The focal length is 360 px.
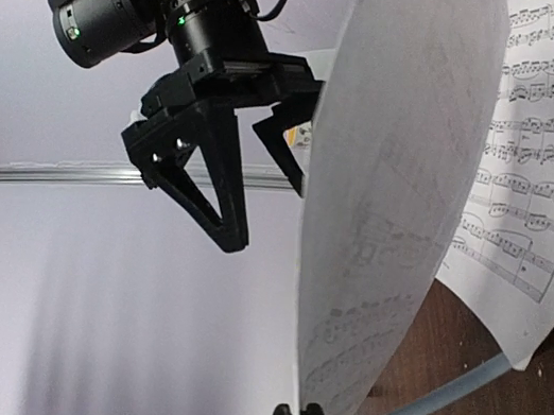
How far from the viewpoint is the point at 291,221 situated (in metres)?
0.849

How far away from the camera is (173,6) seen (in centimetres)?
19.0

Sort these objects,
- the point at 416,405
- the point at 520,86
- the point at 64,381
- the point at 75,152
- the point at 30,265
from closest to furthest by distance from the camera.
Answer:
the point at 416,405, the point at 520,86, the point at 64,381, the point at 30,265, the point at 75,152

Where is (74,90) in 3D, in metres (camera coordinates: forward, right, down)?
(0.626, -0.410, -0.242)

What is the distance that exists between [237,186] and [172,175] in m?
0.039

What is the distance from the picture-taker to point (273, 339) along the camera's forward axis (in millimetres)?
700

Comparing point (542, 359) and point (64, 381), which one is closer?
point (542, 359)

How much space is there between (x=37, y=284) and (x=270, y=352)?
0.558 m

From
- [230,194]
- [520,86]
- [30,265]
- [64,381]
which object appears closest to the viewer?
[230,194]

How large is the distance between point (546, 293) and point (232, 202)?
0.643ft

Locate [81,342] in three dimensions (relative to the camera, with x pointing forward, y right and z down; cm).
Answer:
(64.4, -41.9, 27.7)

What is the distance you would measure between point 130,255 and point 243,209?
67.4 centimetres

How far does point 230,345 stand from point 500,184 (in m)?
0.597

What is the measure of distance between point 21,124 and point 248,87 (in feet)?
2.500

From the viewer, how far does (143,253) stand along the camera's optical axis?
2.523ft

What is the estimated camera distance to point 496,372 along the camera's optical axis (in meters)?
0.180

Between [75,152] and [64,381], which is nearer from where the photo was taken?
[64,381]

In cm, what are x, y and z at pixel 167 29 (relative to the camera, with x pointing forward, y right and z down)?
(20.1, -7.0, -11.3)

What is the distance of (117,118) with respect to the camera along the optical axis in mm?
708

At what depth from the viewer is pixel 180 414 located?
0.601 metres

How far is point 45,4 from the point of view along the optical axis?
0.454m

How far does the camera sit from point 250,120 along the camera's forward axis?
741 mm

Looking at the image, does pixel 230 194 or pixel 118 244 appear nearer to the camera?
pixel 230 194
